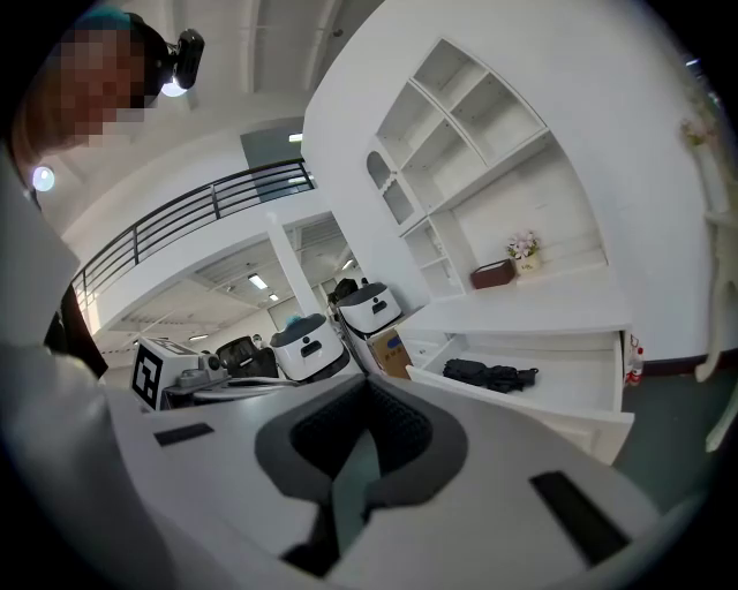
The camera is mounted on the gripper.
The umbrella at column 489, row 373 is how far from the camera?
Approx. 0.41 m
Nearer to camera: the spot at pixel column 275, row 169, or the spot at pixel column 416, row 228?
The spot at pixel column 416, row 228
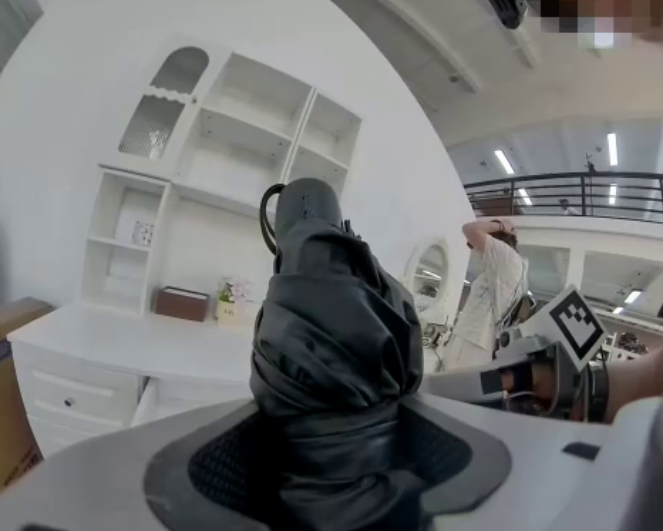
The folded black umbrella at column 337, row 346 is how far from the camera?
Approx. 0.08 m
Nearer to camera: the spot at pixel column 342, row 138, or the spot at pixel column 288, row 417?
The spot at pixel column 288, row 417
